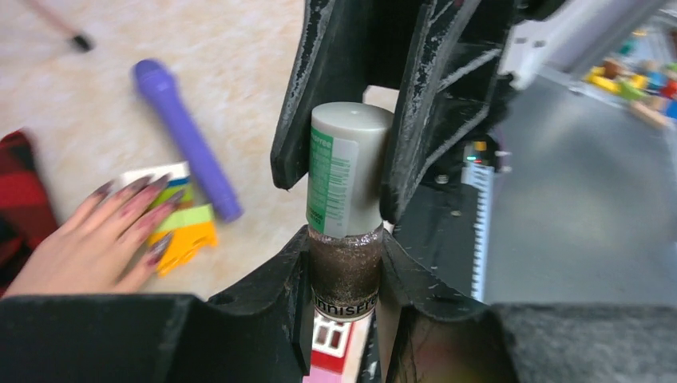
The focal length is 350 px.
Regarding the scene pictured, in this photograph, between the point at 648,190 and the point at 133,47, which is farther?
the point at 648,190

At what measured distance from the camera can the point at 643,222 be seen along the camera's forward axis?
571mm

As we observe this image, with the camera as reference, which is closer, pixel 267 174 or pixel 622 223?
pixel 267 174

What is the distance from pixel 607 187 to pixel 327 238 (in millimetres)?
668

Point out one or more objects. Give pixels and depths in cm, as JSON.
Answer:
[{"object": "small nail polish bottle", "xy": [345, 279], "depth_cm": 10.7}, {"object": "purple pen-like stick", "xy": [188, 140], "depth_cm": 40.2}]

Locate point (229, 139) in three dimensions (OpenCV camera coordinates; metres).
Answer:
(-0.151, -0.069, 0.455)

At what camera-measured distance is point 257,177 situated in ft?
1.44

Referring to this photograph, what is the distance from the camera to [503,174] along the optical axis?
21.36 inches

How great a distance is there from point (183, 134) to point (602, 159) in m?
0.69

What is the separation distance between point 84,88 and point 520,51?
0.53 metres

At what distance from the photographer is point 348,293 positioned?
10.9 cm

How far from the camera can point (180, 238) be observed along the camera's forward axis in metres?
0.35

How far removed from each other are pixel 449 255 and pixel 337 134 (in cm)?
40.3

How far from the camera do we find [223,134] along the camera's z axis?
456 millimetres

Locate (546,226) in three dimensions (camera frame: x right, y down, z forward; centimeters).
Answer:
(30.4, 5.2, 51.5)

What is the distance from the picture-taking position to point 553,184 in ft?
1.83

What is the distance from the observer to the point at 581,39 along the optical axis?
659mm

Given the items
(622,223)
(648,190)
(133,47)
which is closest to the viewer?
(133,47)
